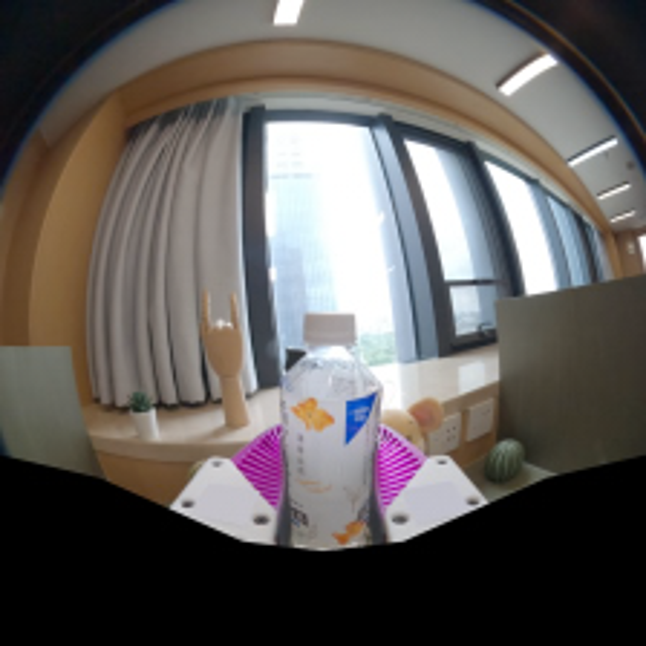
Query: Hey, which is nearer the camera, the surface at (462,361) or the surface at (214,258)? Answer in a sentence.
Result: The surface at (214,258) is nearer the lens.
Query: Hey, which is nearer the camera, the surface at (191,226) or the surface at (122,272)? Answer in a sentence.
Result: The surface at (122,272) is nearer the lens.
Query: Hey, which is nearer the camera, the surface at (471,168) or the surface at (318,462)? Answer in a sentence.
Result: The surface at (318,462) is nearer the lens.
